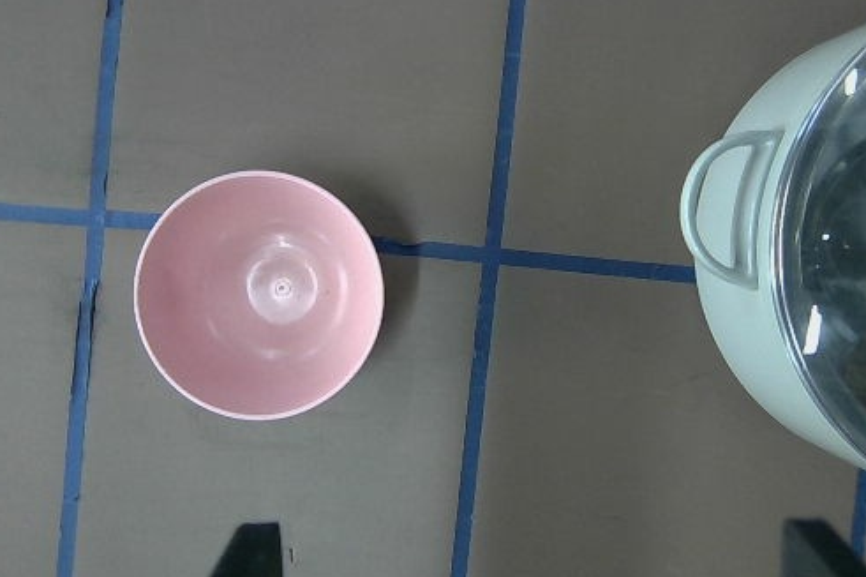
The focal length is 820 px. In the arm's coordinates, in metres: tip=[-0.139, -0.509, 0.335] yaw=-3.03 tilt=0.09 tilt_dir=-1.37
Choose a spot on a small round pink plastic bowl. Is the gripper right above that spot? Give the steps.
Small round pink plastic bowl: pixel (256, 281)
Spot straight below the gripper: (489, 336)
Error right in the image ≈ -0.139 m
Error up in the image ≈ 0.035 m
Image right, in the arm's axes = (cos(yaw), sin(yaw)) = (cos(-3.03), sin(-3.03)) = (-0.994, -0.111)
Image up, in the arm's axes = (-sin(yaw), cos(yaw)) = (0.111, -0.994)
Move = error right * image right + error up * image up = -0.139 * (-0.994, -0.111) + 0.035 * (0.111, -0.994) = (0.142, -0.019) m
Goal = tip + move = (-0.139, -0.509) + (0.142, -0.019) = (0.003, -0.528) m
Length of the move = sqrt(0.142^2 + (-0.019)^2) = 0.143 m
Lined up (within 0.02 m)? 0.143 >= 0.02, so no
